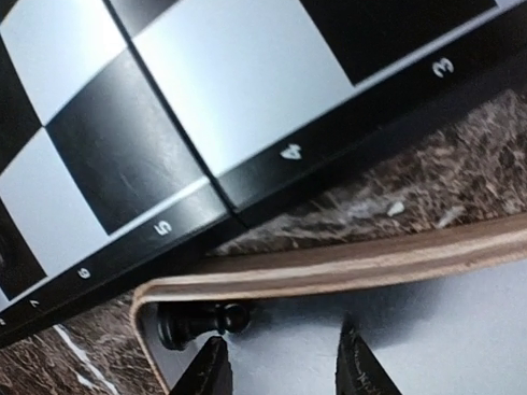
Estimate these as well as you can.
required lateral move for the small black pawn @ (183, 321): left
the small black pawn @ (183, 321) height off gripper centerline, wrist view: up by 0.012 meters
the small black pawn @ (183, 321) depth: 0.089 meters
